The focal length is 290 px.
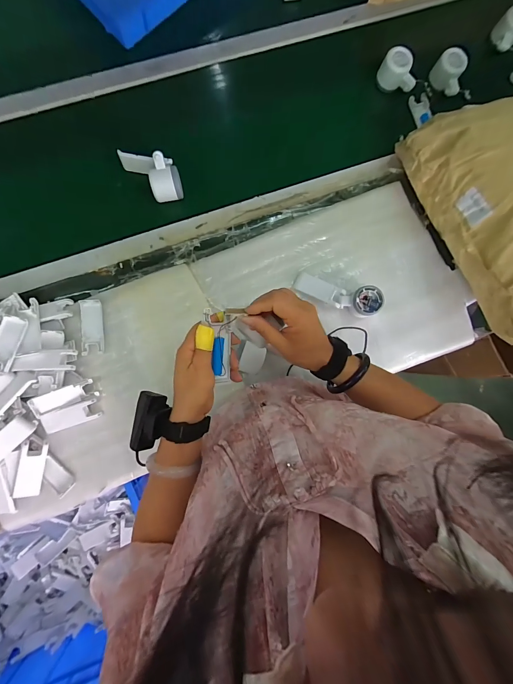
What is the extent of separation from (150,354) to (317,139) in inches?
22.40

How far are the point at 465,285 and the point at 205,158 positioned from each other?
0.67 metres

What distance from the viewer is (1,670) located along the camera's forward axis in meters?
0.68

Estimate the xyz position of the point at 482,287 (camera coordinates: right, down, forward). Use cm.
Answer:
(42.1, -10.2, 54.5)

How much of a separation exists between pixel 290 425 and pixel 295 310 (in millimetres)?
130

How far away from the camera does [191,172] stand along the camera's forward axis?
745mm

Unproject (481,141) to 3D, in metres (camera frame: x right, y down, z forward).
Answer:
(0.367, -0.327, 0.477)

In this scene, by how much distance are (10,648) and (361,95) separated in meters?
1.51

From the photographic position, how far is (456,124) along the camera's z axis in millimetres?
506

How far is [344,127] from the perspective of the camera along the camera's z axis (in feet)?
1.92

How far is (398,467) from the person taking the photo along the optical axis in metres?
0.25

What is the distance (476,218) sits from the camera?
1.667 ft

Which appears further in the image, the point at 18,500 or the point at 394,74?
the point at 394,74

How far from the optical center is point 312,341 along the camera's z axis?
0.35m

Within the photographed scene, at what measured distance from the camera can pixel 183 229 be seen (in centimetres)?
59.7

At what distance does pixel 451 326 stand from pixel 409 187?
31.3cm

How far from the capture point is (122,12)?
58.6 centimetres

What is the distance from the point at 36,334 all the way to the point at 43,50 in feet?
1.89

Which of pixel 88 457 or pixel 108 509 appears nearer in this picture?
pixel 88 457

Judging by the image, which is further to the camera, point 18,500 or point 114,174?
point 114,174

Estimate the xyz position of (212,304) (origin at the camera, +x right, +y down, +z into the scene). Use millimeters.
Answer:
(-88, -75, 587)
